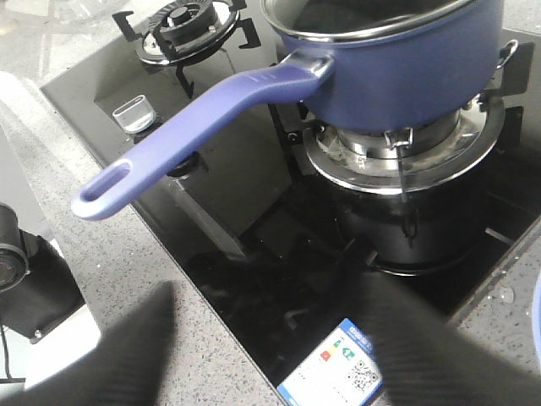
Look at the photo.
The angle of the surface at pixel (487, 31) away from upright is 1 deg.
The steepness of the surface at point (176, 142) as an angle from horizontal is 10 deg.
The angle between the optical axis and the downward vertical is 44 deg.
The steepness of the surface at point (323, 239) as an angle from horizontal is 0 deg.
